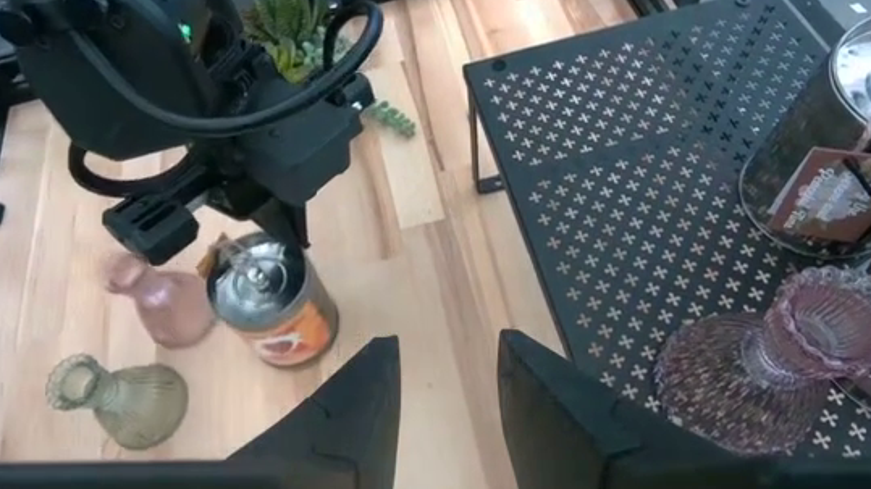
(1) Would moving the gripper 0.4 meters in its pointing direction leave it still before the tin holder at (275, 307)? (Y/N)
Solution: N
(2) Is the tin holder at (275, 307) left or right of the robot hand? Tell me briefly.
Solution: From what I can see, left.
